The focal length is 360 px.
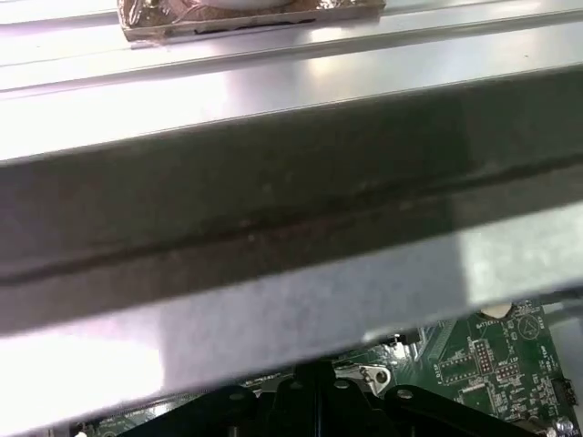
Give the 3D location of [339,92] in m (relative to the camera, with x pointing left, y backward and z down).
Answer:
(-0.031, -0.221, -0.080)

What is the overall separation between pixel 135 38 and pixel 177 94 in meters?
0.039

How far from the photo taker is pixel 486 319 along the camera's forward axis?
0.606ft

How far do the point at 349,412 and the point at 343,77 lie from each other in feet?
0.625

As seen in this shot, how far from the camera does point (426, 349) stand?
0.589 ft

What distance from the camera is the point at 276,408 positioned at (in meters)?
0.096

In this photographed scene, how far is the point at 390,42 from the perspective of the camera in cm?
23.0

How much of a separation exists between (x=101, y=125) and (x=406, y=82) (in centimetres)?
18.3

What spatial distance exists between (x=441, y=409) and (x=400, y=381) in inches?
3.27

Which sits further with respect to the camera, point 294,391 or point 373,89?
point 373,89

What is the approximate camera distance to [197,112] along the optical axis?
0.687 ft

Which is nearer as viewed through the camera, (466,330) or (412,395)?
(412,395)

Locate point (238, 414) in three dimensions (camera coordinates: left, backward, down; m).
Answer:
(0.014, -0.097, 0.052)

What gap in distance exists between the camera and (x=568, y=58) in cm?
23.7

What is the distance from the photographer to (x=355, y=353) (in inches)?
6.85

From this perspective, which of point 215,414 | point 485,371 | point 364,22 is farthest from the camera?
point 364,22

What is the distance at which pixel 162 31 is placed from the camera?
0.207 m

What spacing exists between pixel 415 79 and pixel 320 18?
0.232ft

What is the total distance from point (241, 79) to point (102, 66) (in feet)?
0.260

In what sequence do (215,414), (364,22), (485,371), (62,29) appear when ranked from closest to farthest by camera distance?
(215,414) < (485,371) < (62,29) < (364,22)

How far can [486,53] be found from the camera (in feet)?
0.767

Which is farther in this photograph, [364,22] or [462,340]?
[364,22]

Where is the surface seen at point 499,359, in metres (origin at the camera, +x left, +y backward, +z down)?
(-0.108, -0.183, 0.070)
